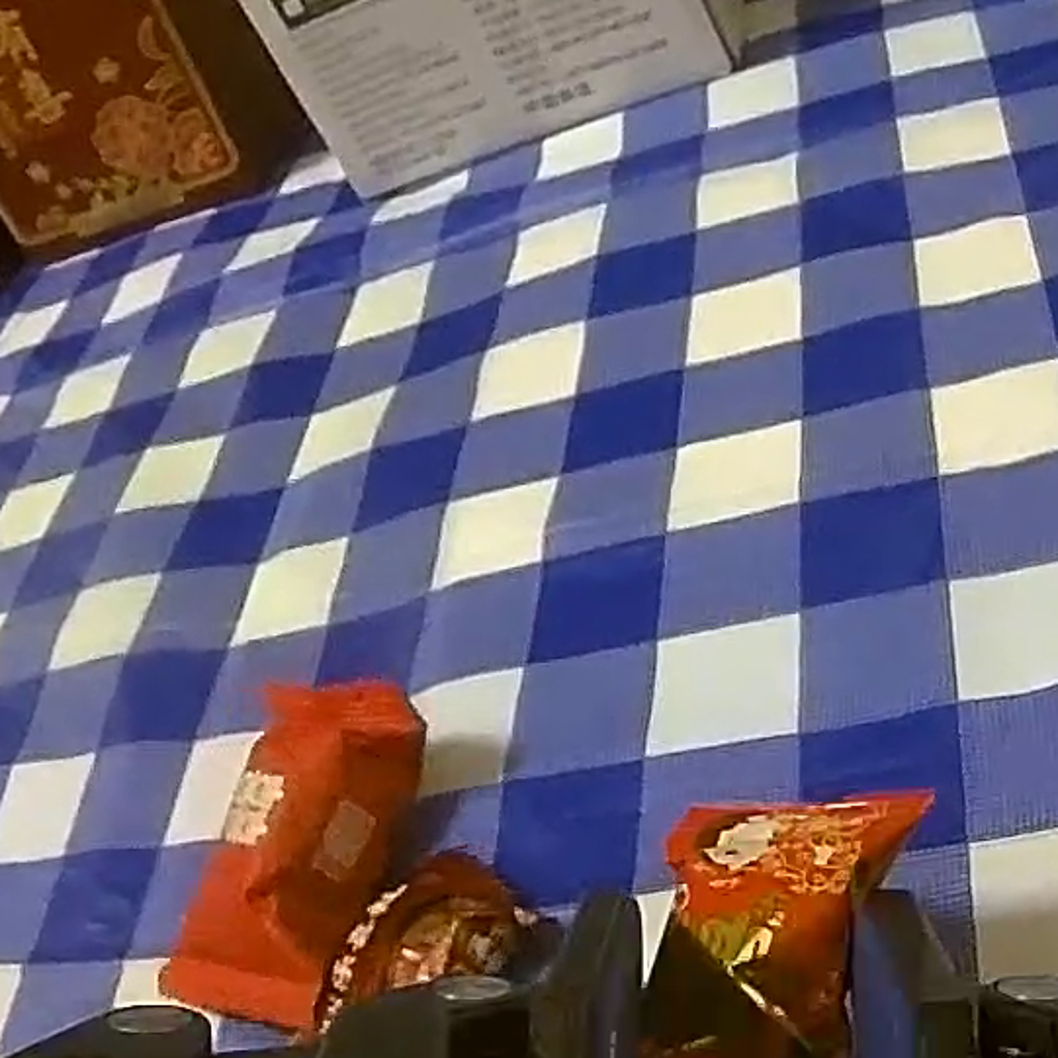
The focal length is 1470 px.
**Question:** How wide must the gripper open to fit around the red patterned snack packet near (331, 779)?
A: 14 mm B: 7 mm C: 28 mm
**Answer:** C: 28 mm

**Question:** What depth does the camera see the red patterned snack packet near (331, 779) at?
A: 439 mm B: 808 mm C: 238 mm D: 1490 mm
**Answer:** C: 238 mm

